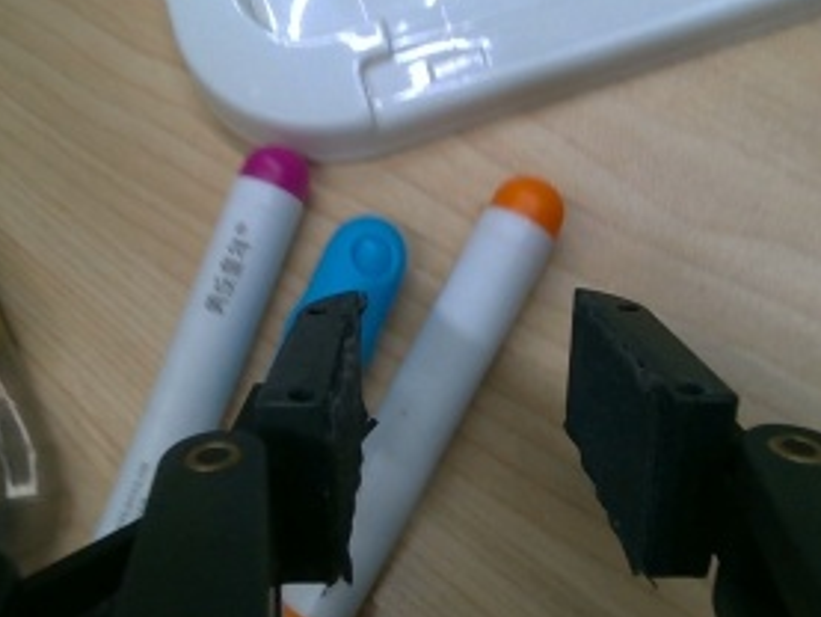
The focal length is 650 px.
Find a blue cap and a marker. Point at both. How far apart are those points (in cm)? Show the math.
Blue cap: pixel (366, 253), depth ≈ 12.3 cm
Marker: pixel (508, 247), depth ≈ 11.9 cm
Difference across the image ≈ 2.7 cm
Depth difference = 12.3 - 11.9 = 0.4 cm
Total distance = √(difference across the image² + depth difference²) = √(2.7² + 0.4²) = 2.7 cm
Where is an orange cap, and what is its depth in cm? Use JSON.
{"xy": [526, 194], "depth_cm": 12.2}
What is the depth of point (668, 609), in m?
0.116
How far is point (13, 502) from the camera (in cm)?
13.4
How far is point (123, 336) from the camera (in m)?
0.143
